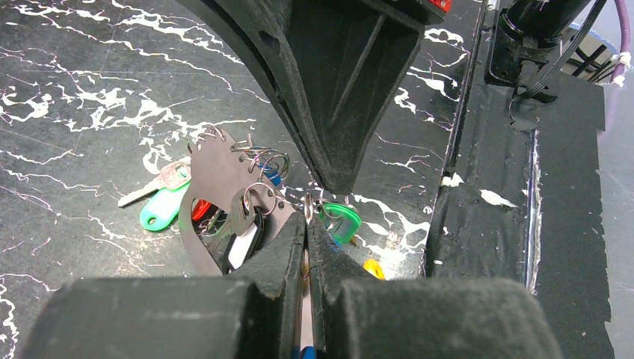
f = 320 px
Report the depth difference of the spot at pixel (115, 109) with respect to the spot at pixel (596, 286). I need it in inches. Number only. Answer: 1.5
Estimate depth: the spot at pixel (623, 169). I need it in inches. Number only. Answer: 10.8
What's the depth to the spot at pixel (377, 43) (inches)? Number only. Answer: 5.3
